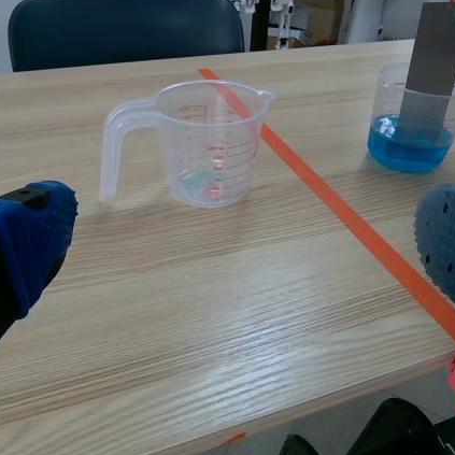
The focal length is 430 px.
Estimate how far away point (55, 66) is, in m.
0.751
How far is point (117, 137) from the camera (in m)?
0.342
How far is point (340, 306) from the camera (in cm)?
28.1
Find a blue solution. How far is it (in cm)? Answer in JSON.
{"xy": [409, 154], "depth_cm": 40.4}
